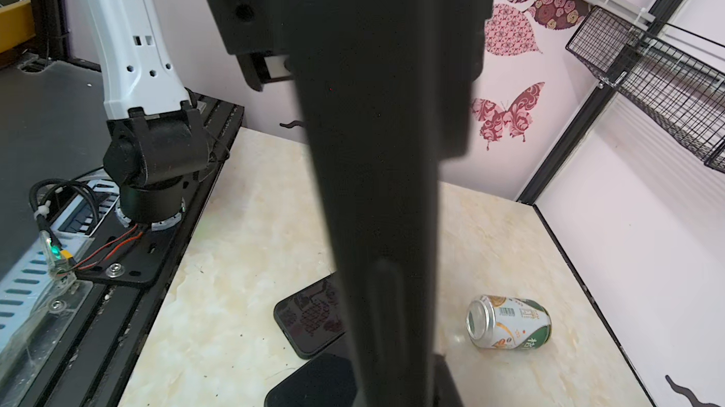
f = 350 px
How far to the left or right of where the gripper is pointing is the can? Right: 13.8 centimeters.
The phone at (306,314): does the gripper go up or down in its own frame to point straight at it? Down.
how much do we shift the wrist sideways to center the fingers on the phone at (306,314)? Left: 11.9 centimeters.
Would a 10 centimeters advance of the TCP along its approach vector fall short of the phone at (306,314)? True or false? True.
